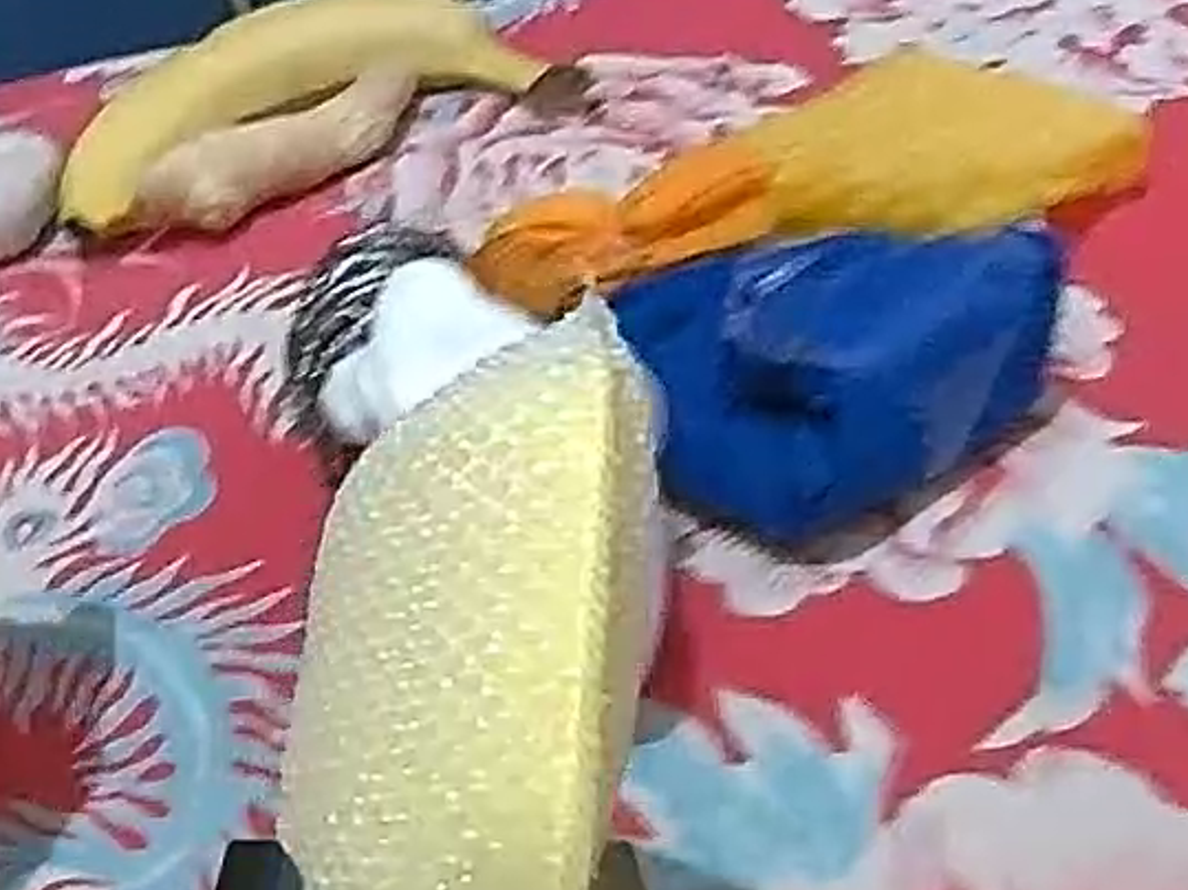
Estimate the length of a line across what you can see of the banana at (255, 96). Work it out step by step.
Actual size ≈ 13.3 cm
Endpoints: (66, 160), (484, 20)
Size in pixels = √((484 − 66)² + (160 − 20)²) = 441 px
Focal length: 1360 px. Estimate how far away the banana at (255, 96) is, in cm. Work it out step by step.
Distance from the camera = focal length × actual size ÷ size in pixels = 1360 × 13.3 ÷ 441 = 41.0 cm
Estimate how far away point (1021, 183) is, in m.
0.26
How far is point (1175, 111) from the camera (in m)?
0.31
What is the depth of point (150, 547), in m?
0.29
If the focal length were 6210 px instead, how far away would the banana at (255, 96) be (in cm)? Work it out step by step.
Distance from the camera = focal length × actual size ÷ size in pixels = 6210 × 13.3 ÷ 441 = 187.3 cm
